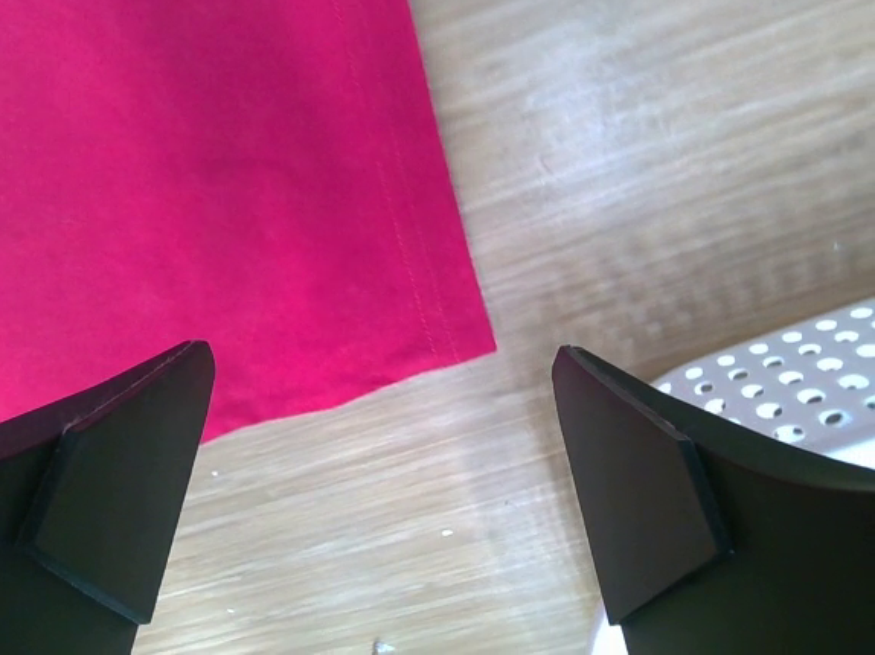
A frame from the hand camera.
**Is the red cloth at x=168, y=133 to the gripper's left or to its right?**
left

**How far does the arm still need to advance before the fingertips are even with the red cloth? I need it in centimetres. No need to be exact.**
8

